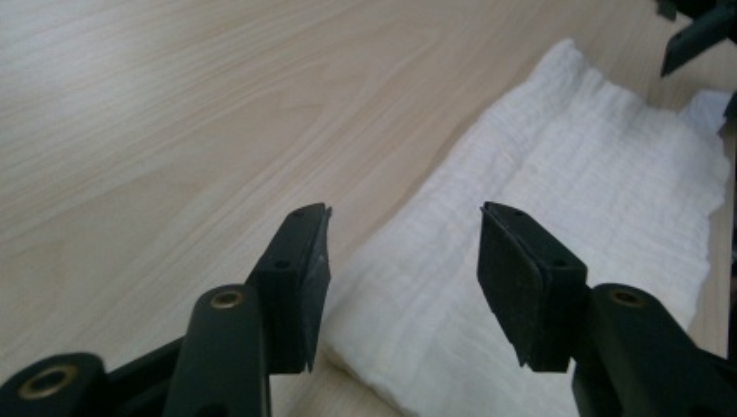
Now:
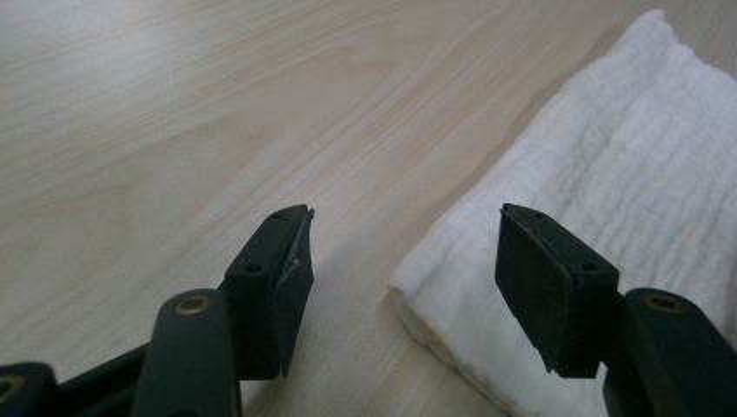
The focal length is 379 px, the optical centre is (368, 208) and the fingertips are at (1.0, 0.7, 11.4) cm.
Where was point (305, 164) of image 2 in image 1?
[235, 207]
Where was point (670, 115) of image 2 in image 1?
[580, 136]
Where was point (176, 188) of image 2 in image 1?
[110, 240]
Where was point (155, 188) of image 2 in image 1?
[89, 242]
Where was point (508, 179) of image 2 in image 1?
[420, 210]
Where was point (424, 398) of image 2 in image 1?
out of view
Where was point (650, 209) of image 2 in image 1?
[558, 224]
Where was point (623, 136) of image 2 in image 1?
[535, 159]
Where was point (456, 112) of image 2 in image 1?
[381, 147]
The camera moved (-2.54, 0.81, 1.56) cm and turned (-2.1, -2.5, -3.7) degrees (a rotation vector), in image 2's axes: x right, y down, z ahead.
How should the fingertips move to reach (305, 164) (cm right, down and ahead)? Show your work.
In image 1: (235, 207)
Lens distortion: small
With the camera's turn undone = (235, 207) rotated by (2.1, 2.5, 3.7) degrees = (254, 185)
Parallax in x = 254 − 305 = -51 px
Pixels from centre = 254 − 368 = -114 px
Depth = (focal length × move right − pixels from centre × move ahead) ÷ parallax = (379 × (-2.54) − (-114) × 1.56) ÷ (-51) = (-962.66 − (-177.84)) ÷ (-51) = -784.82 ÷ (-51) = 15.4 cm
Right of the camera = (x − centre x) × depth ÷ focal length = (305 − 368) × 15.4 ÷ 379 = -2.6 cm
Down from the camera = (y − centre y) × depth ÷ focal length = (164 − 208) × 15.4 ÷ 379 = -1.8 cm
From the fingertips = (right, down, depth) − fingertips = (-2.6, -1.8, 15.4) − (1.0, 0.7, 11.4) = (-3.6, -2.5, 4.0) cm
Between the fingers? no
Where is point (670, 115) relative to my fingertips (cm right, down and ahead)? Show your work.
In image 1: (580, 136)
Lens distortion: small
With the camera's turn undone = (580, 136) rotated by (2.1, 2.5, 3.7) degrees = (609, 134)
Parallax in x = 609 − 670 = -61 px
Pixels from centre = 609 − 368 = 241 px
Depth = (focal length × move right − pixels from centre × move ahead) ÷ parallax = (379 × (-2.54) − 241 × 1.56) ÷ (-61) = (-962.66 − 375.96) ÷ (-61) = -1338.62 ÷ (-61) = 21.9 cm
Right of the camera ≈ 17.6 cm
Down from the camera ≈ -5.5 cm
From the fingertips = (right, down, depth) − fingertips = (17.6, -5.5, 21.9) − (1.0, 0.7, 11.4) = (16.6, -6.2, 10.5) cm
Between the fingers? no
